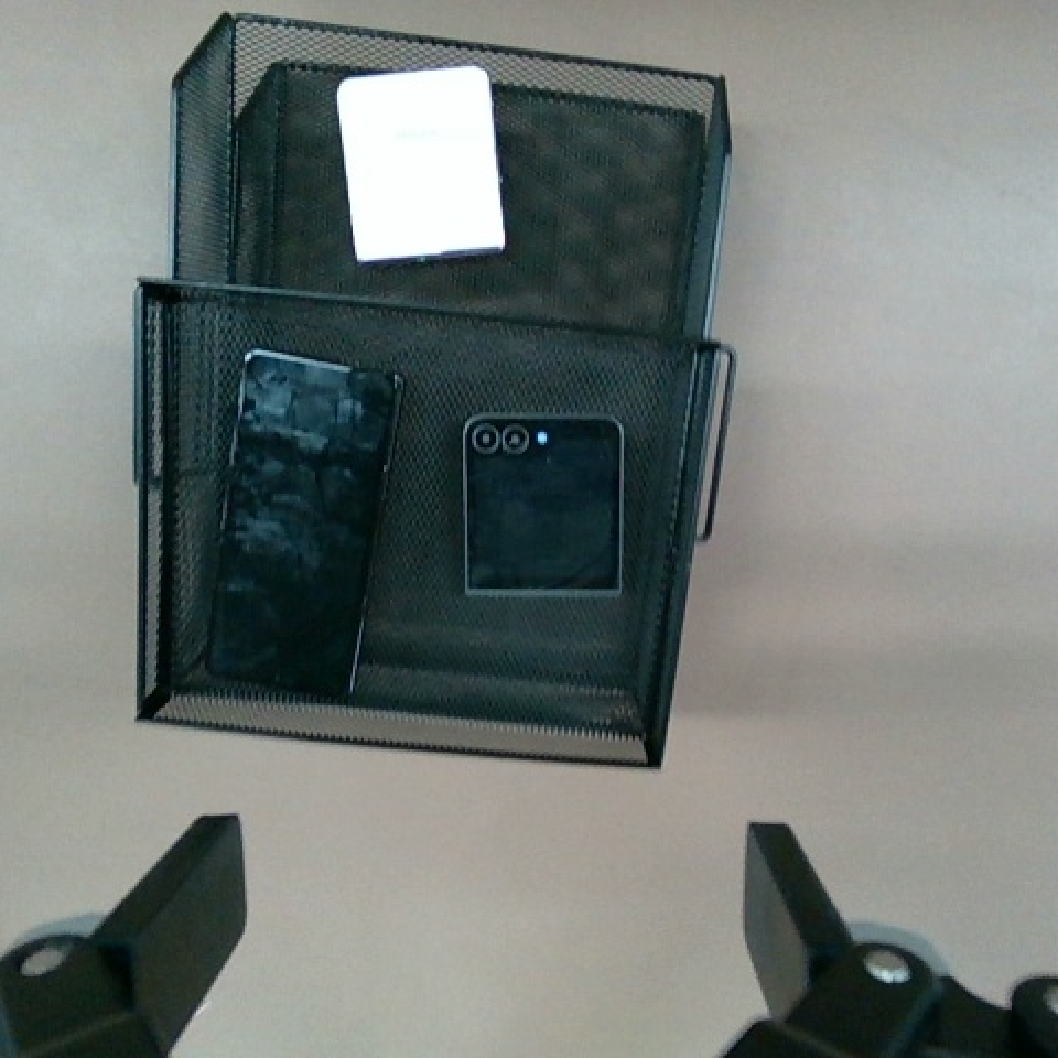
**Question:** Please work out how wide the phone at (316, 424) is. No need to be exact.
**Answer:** 0.07 metres

